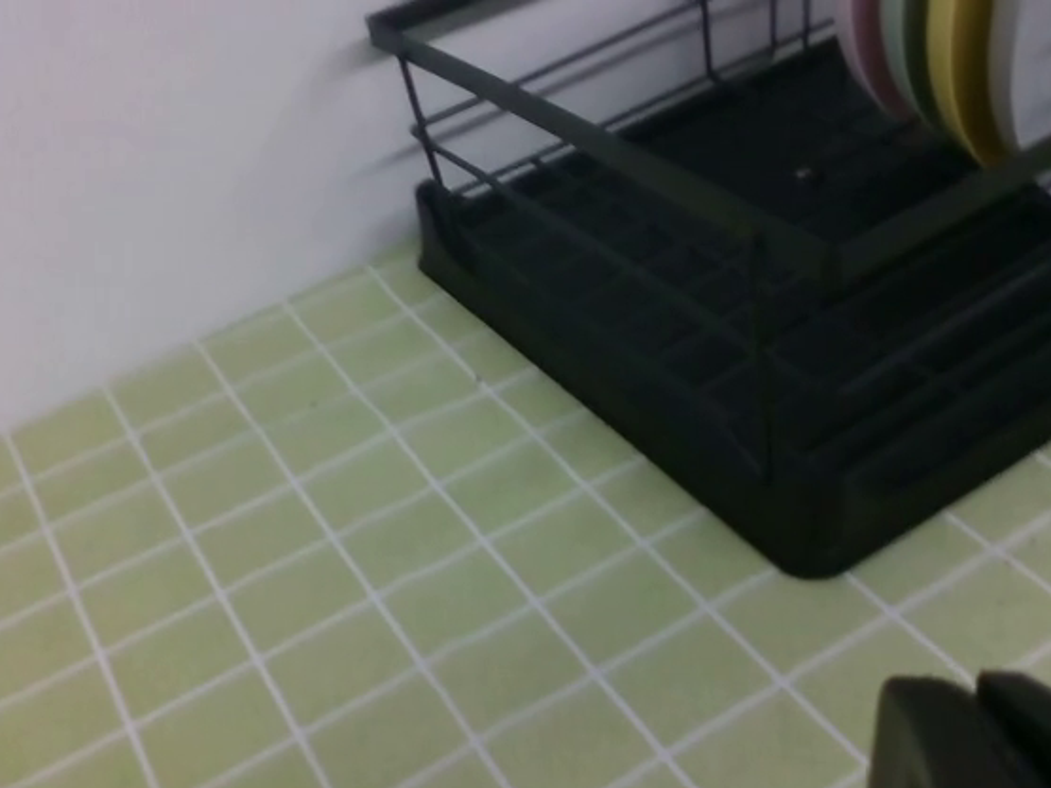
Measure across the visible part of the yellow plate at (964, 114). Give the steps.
Real span ≈ 2.3 cm
Opposite edges: (932, 84), (987, 79)
Span in pixels = sqrt((987 - 932)^2 + (84 - 79)^2) = 55 px
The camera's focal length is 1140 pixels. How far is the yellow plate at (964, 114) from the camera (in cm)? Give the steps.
Distance from the camera = focal length * real span / span in pixels = 1140 * 2.3 / 55 = 47.7 cm
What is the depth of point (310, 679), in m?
0.42
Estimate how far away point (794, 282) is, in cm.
56.0
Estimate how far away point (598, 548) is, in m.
0.45
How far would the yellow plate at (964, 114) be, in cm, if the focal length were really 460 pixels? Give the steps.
Distance from the camera = focal length * real span / span in pixels = 460 * 2.3 / 55 = 19.2 cm
